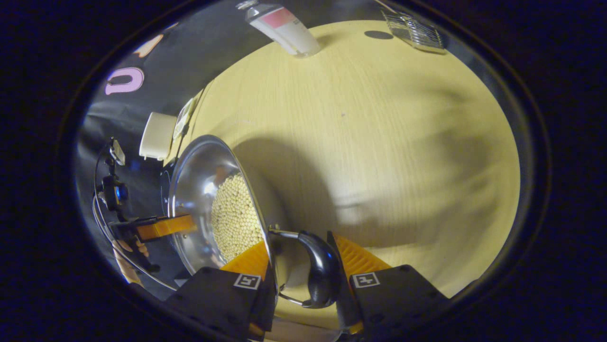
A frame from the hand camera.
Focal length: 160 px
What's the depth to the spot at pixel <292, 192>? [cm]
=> 17.6 centimetres
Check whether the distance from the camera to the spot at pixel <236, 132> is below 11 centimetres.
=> nope
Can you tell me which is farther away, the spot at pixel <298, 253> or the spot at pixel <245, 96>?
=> the spot at pixel <245, 96>
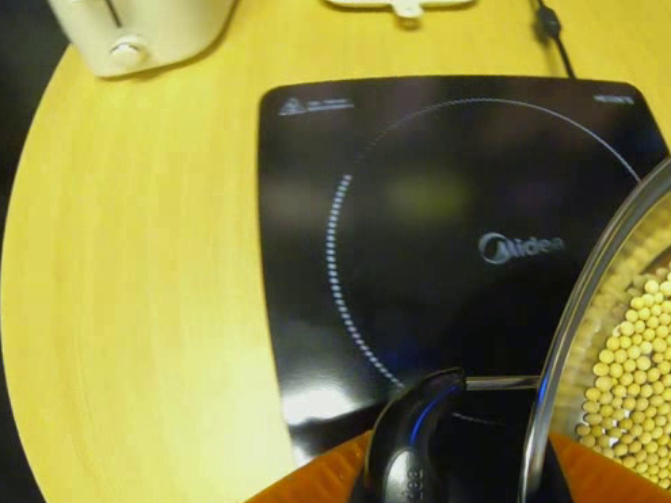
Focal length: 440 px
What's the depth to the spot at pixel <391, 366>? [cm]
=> 17.4 centimetres
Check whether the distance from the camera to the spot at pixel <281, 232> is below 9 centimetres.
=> nope
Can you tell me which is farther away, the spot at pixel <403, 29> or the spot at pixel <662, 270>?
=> the spot at pixel <403, 29>
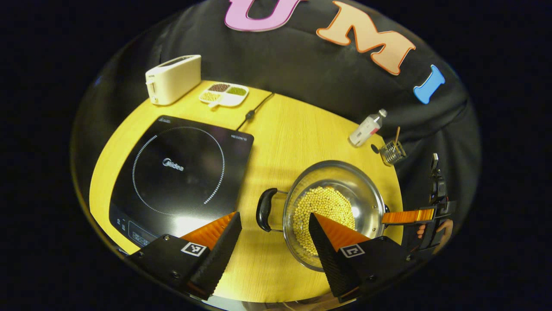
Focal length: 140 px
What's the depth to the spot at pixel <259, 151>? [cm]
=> 30.1 centimetres
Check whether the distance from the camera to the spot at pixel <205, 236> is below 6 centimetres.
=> nope
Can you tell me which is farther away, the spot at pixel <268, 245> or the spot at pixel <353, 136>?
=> the spot at pixel <353, 136>
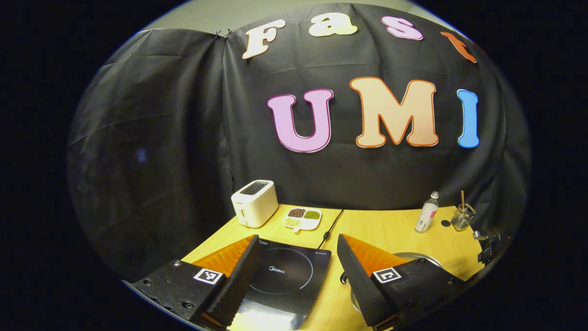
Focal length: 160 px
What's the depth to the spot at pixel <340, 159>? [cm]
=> 56.6 centimetres
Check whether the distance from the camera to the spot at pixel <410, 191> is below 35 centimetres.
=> nope
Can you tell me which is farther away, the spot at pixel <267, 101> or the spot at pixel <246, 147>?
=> the spot at pixel <246, 147>
